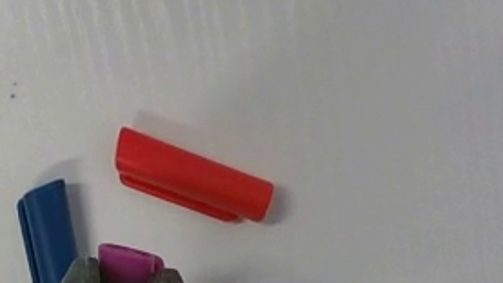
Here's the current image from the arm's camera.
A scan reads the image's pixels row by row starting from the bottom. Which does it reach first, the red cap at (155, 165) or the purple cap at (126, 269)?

The purple cap

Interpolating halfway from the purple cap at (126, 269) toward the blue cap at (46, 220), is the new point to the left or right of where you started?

Left

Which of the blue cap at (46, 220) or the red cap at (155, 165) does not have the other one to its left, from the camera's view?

The blue cap

